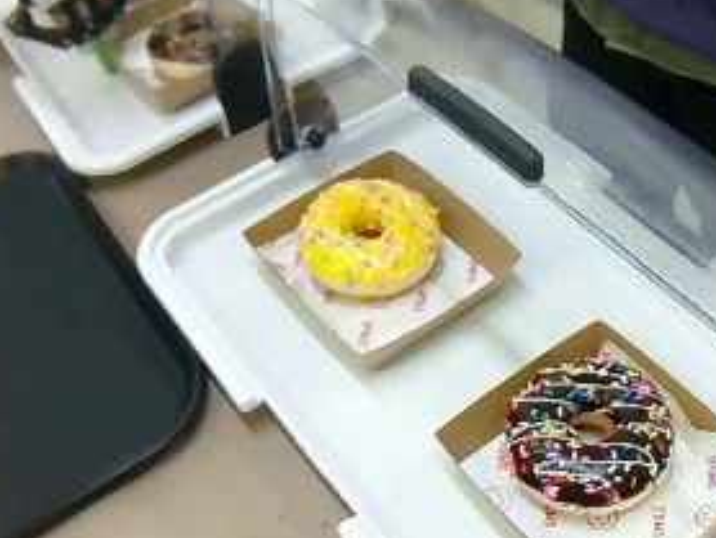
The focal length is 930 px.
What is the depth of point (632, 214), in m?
0.426
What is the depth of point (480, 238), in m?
0.612
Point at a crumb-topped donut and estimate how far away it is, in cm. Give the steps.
Location: (591, 423)
Endpoints: (510, 457), (670, 417)
Apparent span = √((670 − 510)² + (457 − 417)²) = 165 px
Physical span ≈ 9.0 cm
Distance from the camera = focal length × physical span / apparent span = 930 × 9.0 / 165 = 50.7 cm
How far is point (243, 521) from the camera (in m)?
0.515
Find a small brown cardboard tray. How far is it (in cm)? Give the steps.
Location: (477, 261)
Endpoints: (298, 308), (461, 201)
Apparent span = √((461 − 298)² + (308 − 201)²) = 195 px
Physical span ≈ 13.2 cm
Distance from the camera = focal length × physical span / apparent span = 930 × 13.2 / 195 = 63.0 cm
